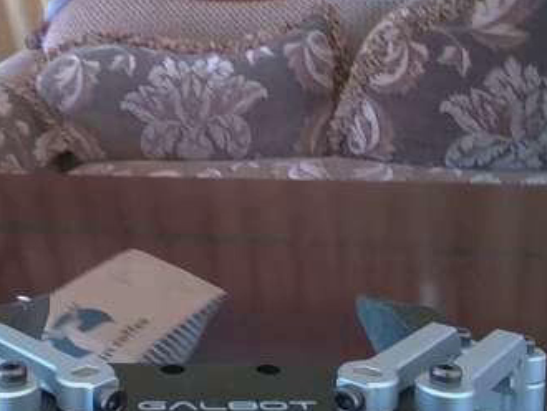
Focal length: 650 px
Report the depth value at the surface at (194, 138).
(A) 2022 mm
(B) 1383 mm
B

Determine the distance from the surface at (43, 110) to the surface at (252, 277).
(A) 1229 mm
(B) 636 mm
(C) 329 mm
A

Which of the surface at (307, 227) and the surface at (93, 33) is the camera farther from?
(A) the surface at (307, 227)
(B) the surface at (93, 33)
B

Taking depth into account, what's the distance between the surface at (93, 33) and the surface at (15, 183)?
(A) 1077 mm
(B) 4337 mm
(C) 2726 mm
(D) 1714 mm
A

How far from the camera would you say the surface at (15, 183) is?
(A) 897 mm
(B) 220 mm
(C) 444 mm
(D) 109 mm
C

